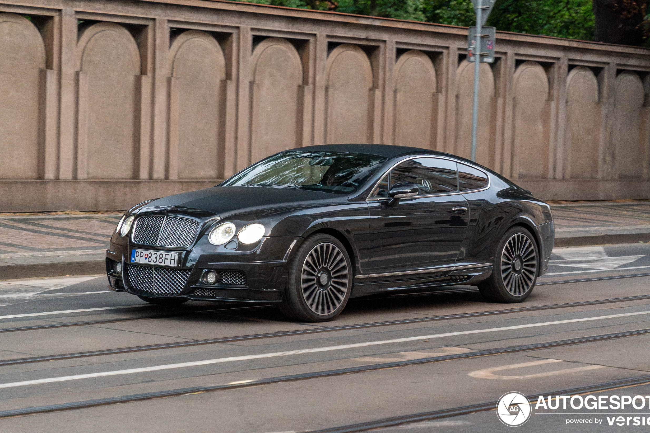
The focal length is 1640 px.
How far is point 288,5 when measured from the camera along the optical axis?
41.9 meters

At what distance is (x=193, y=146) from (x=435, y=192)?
1551 centimetres

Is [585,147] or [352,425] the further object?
[585,147]

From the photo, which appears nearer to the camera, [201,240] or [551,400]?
[551,400]

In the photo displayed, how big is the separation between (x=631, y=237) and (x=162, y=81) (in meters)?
8.66

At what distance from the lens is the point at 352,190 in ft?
45.9

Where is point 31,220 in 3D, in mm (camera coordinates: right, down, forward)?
(-4455, 62, 24932)

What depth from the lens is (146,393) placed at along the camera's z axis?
354 inches

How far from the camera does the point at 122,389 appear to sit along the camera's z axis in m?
9.19

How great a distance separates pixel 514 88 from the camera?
3825 centimetres

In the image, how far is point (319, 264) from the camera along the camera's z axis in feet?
43.3

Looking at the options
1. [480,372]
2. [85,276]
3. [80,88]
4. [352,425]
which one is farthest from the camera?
[80,88]

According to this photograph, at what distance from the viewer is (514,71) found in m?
38.3

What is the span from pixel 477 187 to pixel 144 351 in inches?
218

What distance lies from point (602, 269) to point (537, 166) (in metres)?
18.4

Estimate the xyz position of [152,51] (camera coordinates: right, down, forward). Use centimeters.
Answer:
(-303, -291, 2882)

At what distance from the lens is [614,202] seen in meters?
40.4

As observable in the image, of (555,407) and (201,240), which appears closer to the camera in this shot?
(555,407)

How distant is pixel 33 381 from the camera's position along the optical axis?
9489mm

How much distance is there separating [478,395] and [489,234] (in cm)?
639

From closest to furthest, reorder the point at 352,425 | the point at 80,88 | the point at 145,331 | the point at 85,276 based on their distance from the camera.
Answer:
the point at 352,425, the point at 145,331, the point at 85,276, the point at 80,88

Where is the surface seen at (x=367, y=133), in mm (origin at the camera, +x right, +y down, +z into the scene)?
(885, -1729, 34061)

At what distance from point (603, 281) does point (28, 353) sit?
9.60 metres
